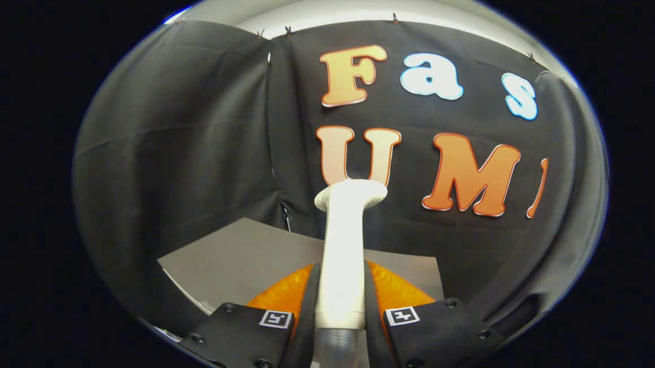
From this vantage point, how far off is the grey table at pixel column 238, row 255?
13.4in
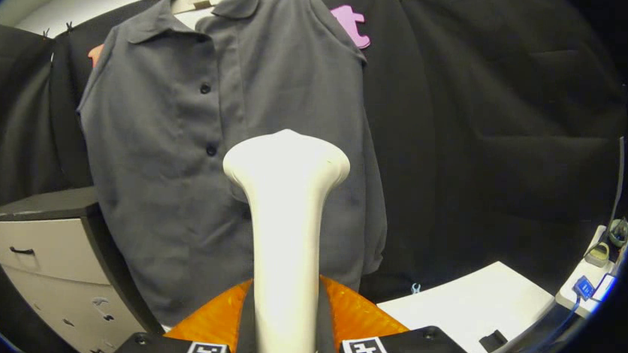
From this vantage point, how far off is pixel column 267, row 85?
12.1in
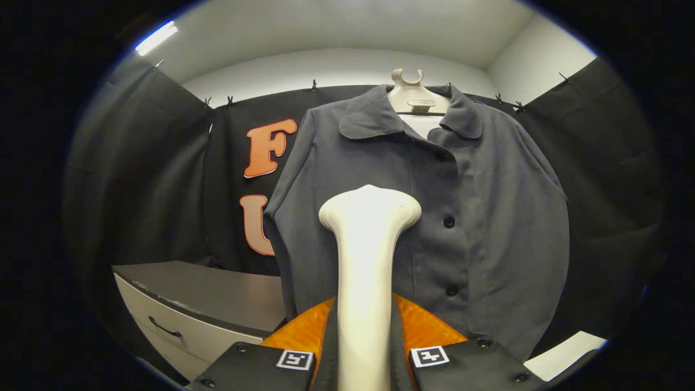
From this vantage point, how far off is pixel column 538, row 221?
8.1in
